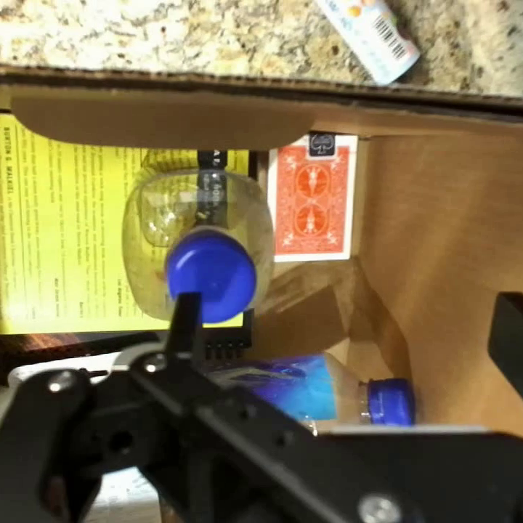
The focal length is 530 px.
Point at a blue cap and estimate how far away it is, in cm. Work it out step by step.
Position in the image: (208, 264)
Edges: (174, 247), (250, 302)
Apparent size = sqrt((250 - 174)**2 + (302 - 247)**2) = 94 px
True size ~ 3.2 cm
Depth = focal length * true size / apparent size = 530 * 3.2 / 94 = 18.0 cm
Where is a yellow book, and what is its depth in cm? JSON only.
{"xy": [11, 195], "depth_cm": 32.5}
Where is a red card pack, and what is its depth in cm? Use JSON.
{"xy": [311, 165], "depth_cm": 38.4}
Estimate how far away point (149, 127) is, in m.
0.183
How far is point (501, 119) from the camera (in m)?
0.149
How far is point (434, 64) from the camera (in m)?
0.375
